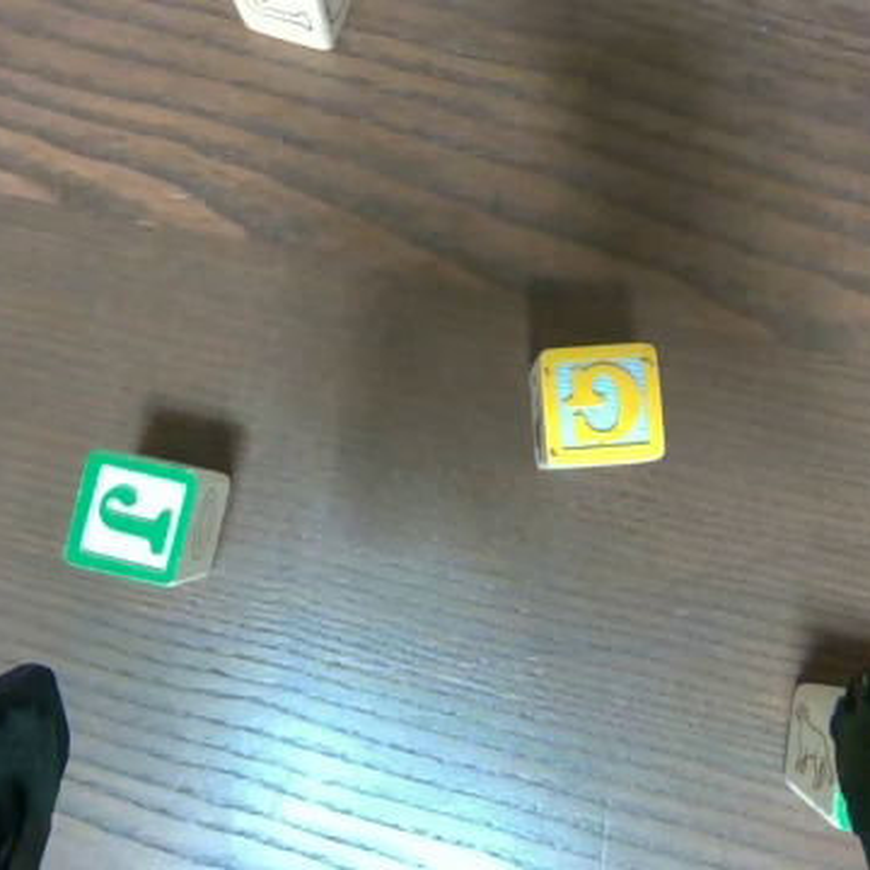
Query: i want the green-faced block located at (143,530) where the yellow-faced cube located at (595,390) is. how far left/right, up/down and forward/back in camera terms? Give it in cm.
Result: 11.6 cm to the right, 3.6 cm up and 0.1 cm forward
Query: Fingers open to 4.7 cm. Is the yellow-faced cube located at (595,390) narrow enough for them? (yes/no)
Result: Yes
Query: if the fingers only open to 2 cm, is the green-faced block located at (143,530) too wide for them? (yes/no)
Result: Yes
